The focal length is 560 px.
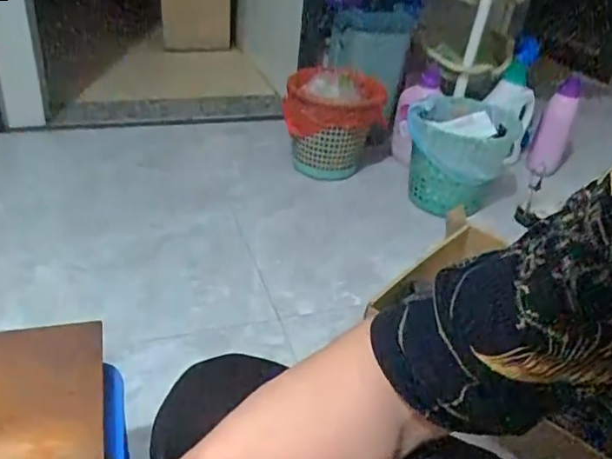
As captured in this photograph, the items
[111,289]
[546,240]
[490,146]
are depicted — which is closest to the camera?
[546,240]

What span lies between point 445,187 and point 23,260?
3.043ft

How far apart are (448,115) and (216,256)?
63.9 centimetres

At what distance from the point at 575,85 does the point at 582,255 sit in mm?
1430

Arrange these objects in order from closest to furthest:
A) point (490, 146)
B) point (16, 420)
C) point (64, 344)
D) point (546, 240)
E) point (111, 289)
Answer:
point (546, 240) → point (16, 420) → point (64, 344) → point (111, 289) → point (490, 146)

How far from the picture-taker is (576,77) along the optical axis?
4.957 ft

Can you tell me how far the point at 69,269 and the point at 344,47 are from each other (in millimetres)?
788

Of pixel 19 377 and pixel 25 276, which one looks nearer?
pixel 19 377

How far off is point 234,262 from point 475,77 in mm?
824

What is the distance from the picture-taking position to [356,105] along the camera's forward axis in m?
1.458

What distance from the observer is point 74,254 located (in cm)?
115.4

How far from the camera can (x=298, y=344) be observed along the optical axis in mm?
1012

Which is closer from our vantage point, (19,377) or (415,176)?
(19,377)

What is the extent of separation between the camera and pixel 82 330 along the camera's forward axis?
567mm

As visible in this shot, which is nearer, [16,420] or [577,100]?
[16,420]

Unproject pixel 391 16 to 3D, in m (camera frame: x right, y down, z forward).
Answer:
(0.196, -0.491, 1.307)

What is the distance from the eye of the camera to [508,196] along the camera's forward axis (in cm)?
142.9

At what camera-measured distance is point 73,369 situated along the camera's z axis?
1.747 ft

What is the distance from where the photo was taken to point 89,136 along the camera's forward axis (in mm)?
1580

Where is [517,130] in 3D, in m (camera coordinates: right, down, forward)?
(0.485, -0.227, 1.318)

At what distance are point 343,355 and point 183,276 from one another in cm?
77.9

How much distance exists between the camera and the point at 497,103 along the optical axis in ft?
4.476

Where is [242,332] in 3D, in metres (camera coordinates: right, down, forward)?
(-0.112, 0.183, 0.994)
